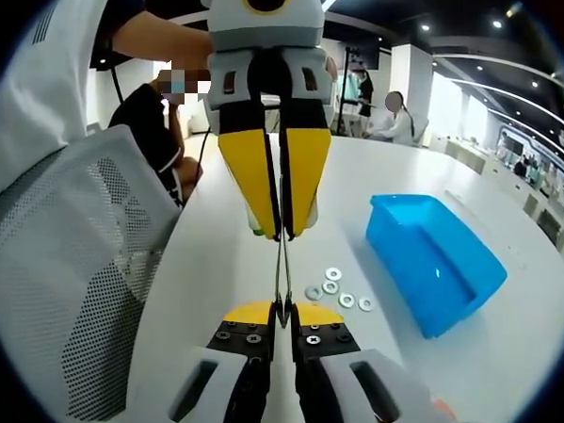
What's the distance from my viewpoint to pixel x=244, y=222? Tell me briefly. The distance from the camera to pixel x=244, y=222 is 25.1cm.
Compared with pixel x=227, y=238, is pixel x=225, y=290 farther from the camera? No
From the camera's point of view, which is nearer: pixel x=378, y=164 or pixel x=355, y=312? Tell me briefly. Checking pixel x=378, y=164 against pixel x=355, y=312, the one with less depth is pixel x=355, y=312.
